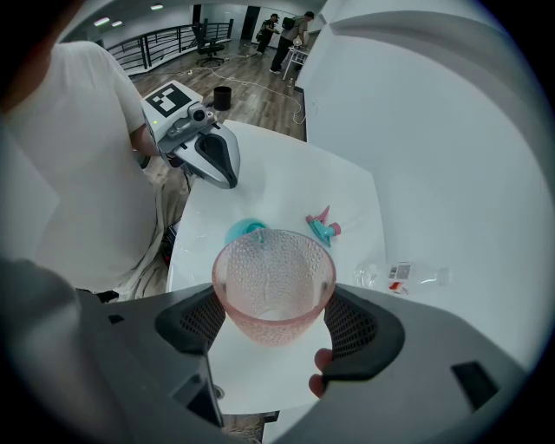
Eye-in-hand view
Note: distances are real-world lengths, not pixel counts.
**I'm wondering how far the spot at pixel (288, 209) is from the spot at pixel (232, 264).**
about 234 mm

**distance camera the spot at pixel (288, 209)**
about 307 mm

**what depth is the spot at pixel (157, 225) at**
about 391 mm

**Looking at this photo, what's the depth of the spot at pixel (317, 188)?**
about 353 mm

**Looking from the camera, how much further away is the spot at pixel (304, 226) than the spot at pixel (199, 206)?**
about 57 mm

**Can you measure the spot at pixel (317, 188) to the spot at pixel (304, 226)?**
about 124 mm

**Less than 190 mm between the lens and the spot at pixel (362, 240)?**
nope

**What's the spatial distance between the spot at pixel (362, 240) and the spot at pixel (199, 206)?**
about 442 mm

